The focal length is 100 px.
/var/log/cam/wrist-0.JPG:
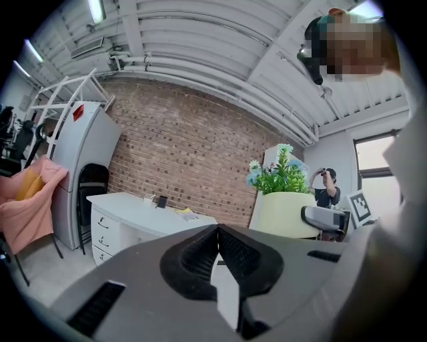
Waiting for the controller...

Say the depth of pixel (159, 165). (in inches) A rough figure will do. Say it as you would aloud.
twenty-seven inches
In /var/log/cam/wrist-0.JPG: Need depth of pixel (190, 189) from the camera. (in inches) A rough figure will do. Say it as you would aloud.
twenty-nine inches
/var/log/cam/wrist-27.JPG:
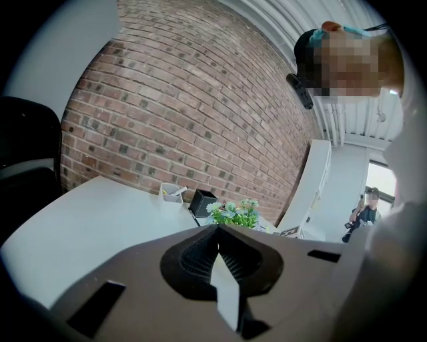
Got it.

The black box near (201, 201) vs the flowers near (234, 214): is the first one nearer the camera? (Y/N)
N
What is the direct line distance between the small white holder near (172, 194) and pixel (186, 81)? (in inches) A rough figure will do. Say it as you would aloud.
twenty-three inches
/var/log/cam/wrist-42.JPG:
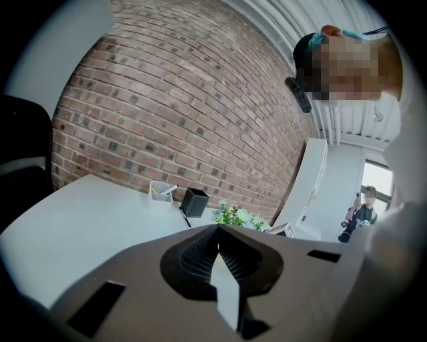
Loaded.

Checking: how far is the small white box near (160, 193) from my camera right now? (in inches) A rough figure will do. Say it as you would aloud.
sixteen inches
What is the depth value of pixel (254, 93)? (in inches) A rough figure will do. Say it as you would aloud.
twenty-three inches
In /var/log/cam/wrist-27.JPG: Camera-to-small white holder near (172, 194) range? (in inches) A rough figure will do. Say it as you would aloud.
seventeen inches
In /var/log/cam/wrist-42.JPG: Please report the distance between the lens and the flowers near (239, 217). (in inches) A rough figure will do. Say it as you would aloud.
nine inches
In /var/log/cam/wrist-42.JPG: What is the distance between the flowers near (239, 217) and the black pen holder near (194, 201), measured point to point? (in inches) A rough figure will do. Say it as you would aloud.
ten inches
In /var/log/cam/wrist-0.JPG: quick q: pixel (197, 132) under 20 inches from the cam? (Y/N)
N
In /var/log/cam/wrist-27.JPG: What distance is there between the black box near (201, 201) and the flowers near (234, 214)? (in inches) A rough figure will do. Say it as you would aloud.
eight inches
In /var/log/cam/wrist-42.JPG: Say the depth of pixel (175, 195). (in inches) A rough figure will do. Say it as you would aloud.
twenty-one inches
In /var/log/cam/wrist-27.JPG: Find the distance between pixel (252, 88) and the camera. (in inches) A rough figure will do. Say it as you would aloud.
twenty-two inches
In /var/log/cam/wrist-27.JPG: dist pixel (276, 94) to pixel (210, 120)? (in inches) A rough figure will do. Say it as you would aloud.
twenty-seven inches
